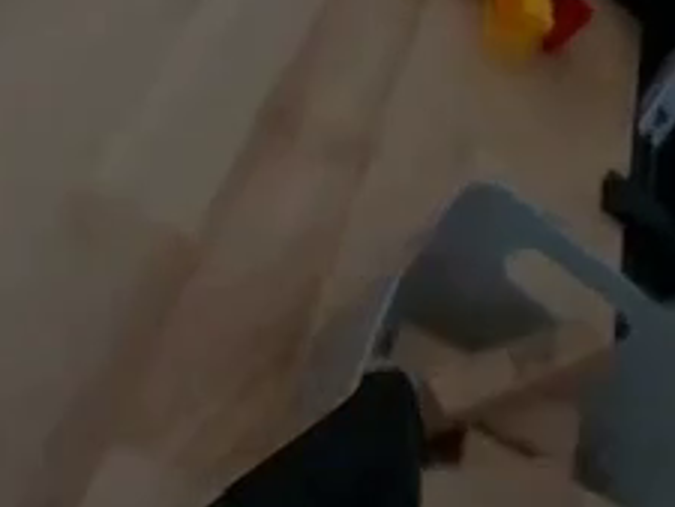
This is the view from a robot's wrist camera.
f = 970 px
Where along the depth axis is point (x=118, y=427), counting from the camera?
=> 31 cm
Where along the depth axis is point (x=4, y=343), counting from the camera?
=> 30 cm
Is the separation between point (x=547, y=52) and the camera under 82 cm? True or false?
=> true
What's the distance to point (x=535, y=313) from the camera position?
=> 35 cm
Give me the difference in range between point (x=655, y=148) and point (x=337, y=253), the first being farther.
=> 18 cm
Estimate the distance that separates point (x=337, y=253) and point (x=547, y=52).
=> 23 cm
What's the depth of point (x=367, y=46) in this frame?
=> 46 cm
